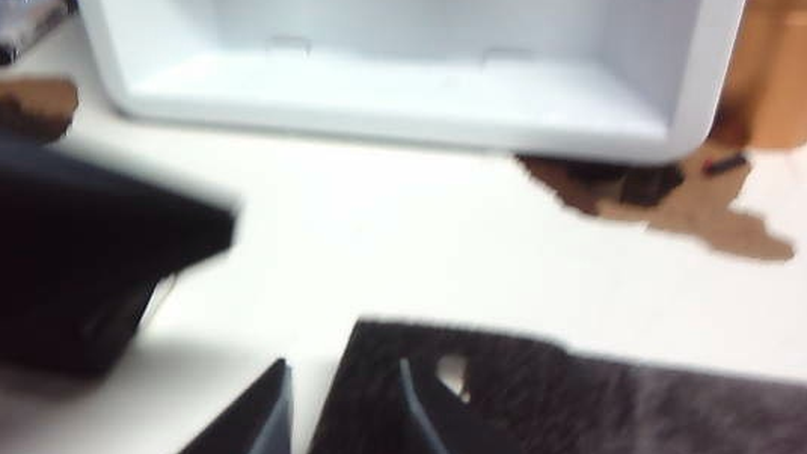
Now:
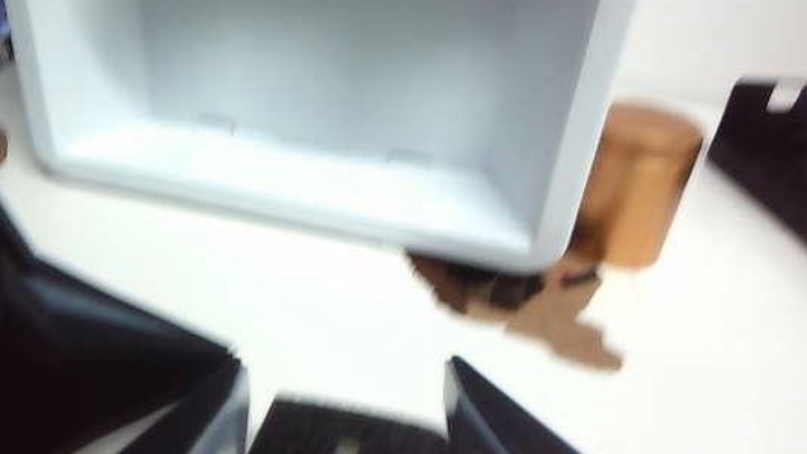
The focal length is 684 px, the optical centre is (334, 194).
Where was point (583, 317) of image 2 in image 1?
[737, 206]
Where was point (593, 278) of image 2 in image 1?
[742, 163]
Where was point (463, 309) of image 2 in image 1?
[593, 212]
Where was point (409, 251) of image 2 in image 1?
[520, 156]
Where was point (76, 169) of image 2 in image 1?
[149, 107]
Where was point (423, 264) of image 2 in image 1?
[538, 168]
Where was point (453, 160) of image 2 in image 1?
[559, 52]
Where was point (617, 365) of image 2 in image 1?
[789, 254]
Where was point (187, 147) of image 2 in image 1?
[262, 71]
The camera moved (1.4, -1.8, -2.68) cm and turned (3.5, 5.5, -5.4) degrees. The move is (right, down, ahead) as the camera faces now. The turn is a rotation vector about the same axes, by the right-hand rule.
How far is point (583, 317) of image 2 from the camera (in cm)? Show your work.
Match in image 1: (737, 206)
Lens distortion: small
Corrected for the turn = (737, 206) rotated by (-3.5, -5.5, 5.4) degrees = (650, 279)
Shift in x = 650 − 583 = 67 px
Pixels from centre = 650 − 334 = 316 px
Depth = (focal length × move right − pixels from centre × move ahead) / shift = (684 × 1.4 − 316 × (-2.68)) / 67 = (957.6 − (-846.88)) / 67 = 1804.48 / 67 = 26.9 cm
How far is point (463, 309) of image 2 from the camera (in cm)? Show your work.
Match in image 1: (593, 212)
Lens distortion: small
Corrected for the turn = (593, 212) rotated by (-3.5, -5.5, 5.4) degrees = (517, 273)
Shift in x = 517 − 463 = 54 px
Pixels from centre = 517 − 334 = 183 px
Depth = (focal length × move right − pixels from centre × move ahead) / shift = (684 × 1.4 − 183 × (-2.68)) / 54 = (957.6 − (-490.44)) / 54 = 1448.04 / 54 = 26.8 cm
